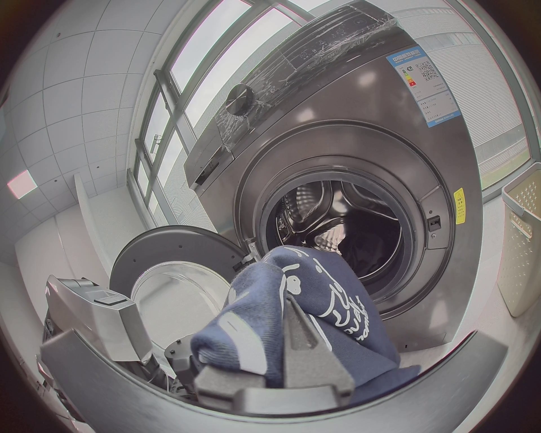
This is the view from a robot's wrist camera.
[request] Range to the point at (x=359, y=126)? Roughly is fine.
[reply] 165 mm
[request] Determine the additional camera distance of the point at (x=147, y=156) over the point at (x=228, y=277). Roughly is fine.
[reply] 1822 mm
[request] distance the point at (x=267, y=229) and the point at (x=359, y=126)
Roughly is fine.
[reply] 262 mm
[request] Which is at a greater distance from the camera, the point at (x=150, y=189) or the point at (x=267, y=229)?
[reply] the point at (x=150, y=189)
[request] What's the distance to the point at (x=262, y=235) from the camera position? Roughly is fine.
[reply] 344 mm
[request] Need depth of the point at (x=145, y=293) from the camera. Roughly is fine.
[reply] 262 mm
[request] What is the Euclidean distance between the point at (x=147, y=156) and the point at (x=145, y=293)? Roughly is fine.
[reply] 3087 mm
